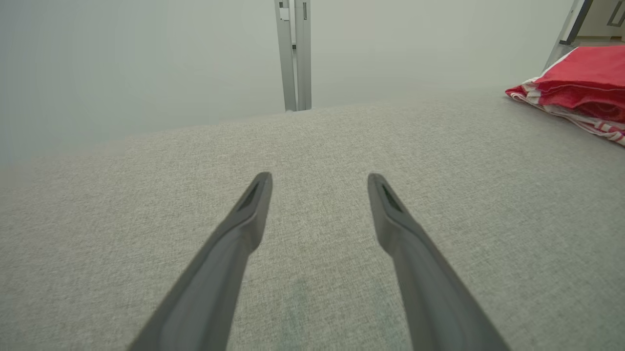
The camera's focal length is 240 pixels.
Q1. Can you tell me whether pixel (60, 219) or the pale wall near (146, 59) is closer to the camera?
A1. pixel (60, 219)

Q2. what depth is the upright grey metal post near (294, 54) at
(in mm)
A2. 612

Q3. Is pixel (246, 209) in front of pixel (378, 110), as seen from the camera?
A3. Yes.

Q4. How much more distant than pixel (464, 221) is pixel (181, 20)? (in mm)
A4. 324

